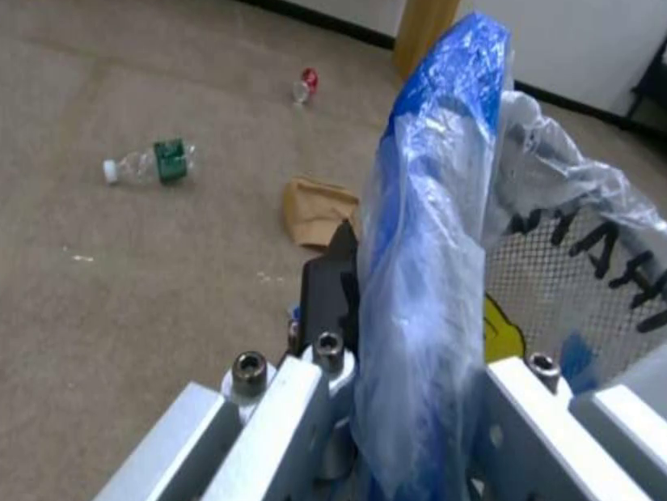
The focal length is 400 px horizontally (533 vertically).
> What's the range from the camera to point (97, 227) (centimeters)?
Approx. 67.7 centimeters
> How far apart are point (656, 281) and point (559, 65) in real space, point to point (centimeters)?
Approx. 243.2 centimeters
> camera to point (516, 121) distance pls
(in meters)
Approx. 0.167 meters
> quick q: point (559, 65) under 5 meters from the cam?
Yes
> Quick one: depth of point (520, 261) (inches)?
Approx. 7.6 inches
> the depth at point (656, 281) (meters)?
Approx. 0.170 meters
